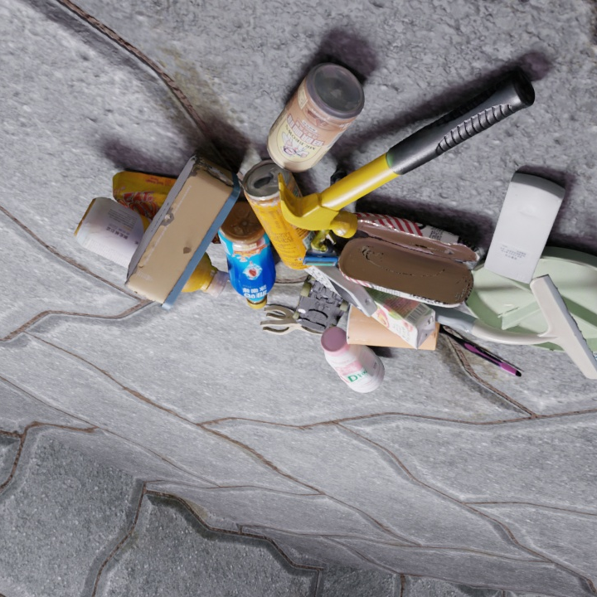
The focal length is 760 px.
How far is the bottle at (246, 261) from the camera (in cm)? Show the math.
Opposite edges: (236, 201), (263, 307)
Physical size ≈ 14.6 cm
Size in pixels = √((263 - 236)² + (307 - 201)²) = 109 px
Distance from the camera = focal length × physical size / size in pixels = 760 × 14.6 / 109 = 101.8 cm
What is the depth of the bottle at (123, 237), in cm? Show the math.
Opposite edges: (83, 215), (224, 287)
Physical size ≈ 19.9 cm
Size in pixels = √((224 - 83)² + (287 - 215)²) = 158 px
Distance from the camera = focal length × physical size / size in pixels = 760 × 19.9 / 158 = 95.7 cm
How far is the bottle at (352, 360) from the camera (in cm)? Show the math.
Opposite edges: (324, 332), (379, 387)
Physical size ≈ 11.9 cm
Size in pixels = √((379 - 324)² + (387 - 332)²) = 78 px
Distance from the camera = focal length × physical size / size in pixels = 760 × 11.9 / 78 = 115.9 cm
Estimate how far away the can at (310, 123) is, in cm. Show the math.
Opposite edges: (349, 70), (279, 165)
Physical size ≈ 11.4 cm
Size in pixels = √((349 - 279)² + (165 - 70)²) = 118 px
Distance from the camera = focal length × physical size / size in pixels = 760 × 11.4 / 118 = 73.4 cm
